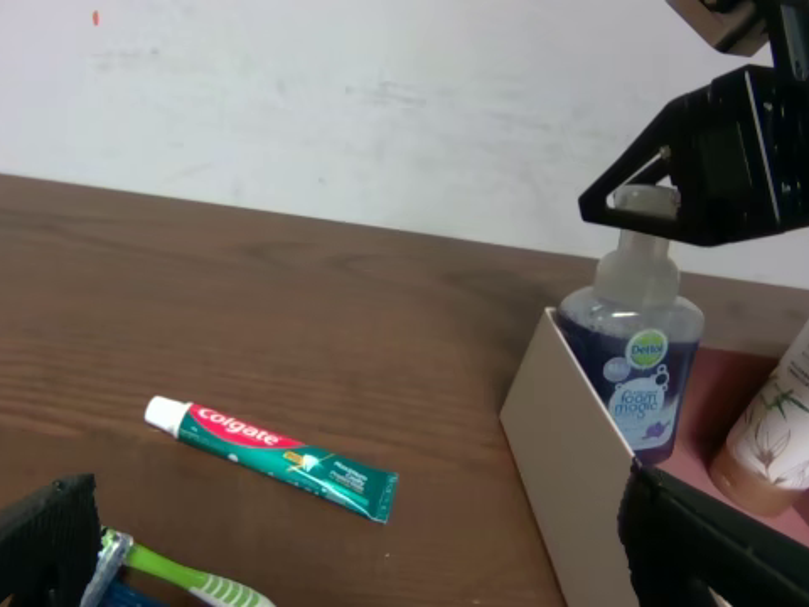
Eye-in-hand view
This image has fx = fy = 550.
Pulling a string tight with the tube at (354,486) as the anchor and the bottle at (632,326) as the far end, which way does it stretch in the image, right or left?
right
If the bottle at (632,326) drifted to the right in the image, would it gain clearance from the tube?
yes
